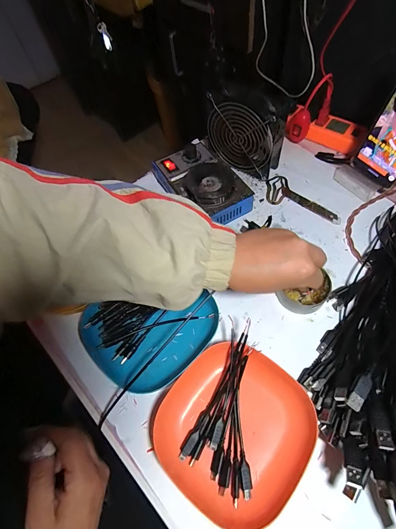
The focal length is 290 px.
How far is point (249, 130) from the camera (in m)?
0.445
